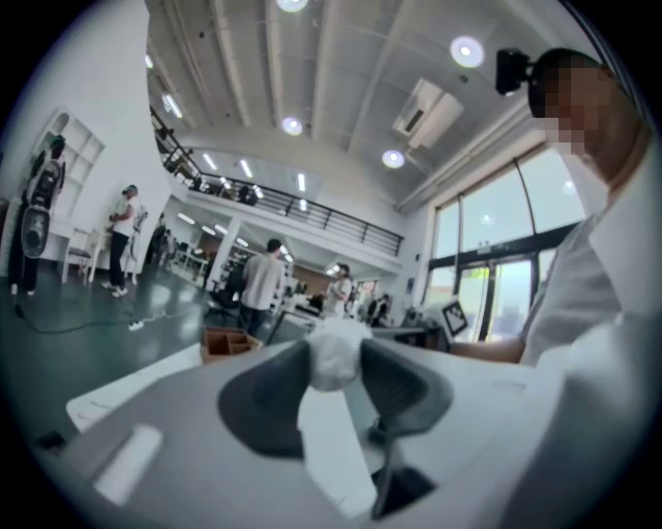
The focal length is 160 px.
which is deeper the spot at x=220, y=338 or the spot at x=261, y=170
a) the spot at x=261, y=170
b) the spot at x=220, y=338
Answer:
a
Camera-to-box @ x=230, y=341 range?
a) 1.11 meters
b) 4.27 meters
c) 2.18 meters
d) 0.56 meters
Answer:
d
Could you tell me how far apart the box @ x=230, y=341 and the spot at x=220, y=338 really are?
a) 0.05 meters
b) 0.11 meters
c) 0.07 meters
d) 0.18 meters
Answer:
a
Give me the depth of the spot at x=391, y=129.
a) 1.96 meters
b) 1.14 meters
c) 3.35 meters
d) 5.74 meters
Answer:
c
